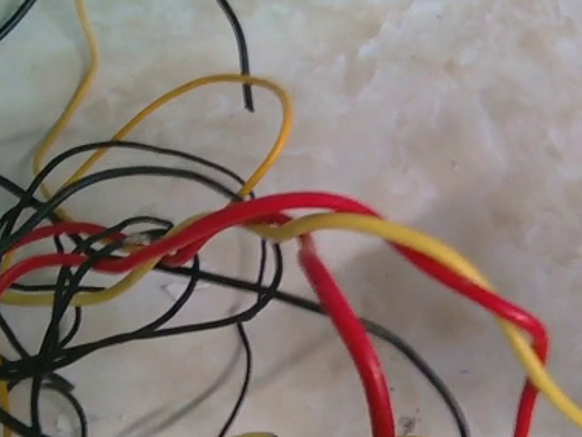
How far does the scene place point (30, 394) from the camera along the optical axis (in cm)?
17.3

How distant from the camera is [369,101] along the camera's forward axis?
10.90 inches

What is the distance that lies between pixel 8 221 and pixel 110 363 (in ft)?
0.170

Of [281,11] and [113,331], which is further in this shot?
[281,11]

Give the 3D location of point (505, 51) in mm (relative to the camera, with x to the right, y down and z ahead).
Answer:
(123, -96, 344)

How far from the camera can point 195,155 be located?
0.224 meters

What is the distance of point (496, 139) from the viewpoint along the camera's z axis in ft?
1.023

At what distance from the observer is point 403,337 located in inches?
9.47

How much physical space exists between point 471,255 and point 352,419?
0.101m

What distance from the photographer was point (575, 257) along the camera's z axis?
1.023ft

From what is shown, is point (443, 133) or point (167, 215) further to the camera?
point (443, 133)

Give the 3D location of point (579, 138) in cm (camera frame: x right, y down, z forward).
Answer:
(17.2, -4.8, 35.2)

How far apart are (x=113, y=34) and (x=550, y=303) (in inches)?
9.01

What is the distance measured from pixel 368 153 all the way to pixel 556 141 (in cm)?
14.0

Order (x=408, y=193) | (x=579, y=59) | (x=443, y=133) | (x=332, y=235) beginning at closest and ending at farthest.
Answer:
(x=332, y=235) → (x=408, y=193) → (x=443, y=133) → (x=579, y=59)

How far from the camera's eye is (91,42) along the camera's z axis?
22.0cm

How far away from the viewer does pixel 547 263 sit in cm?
29.9
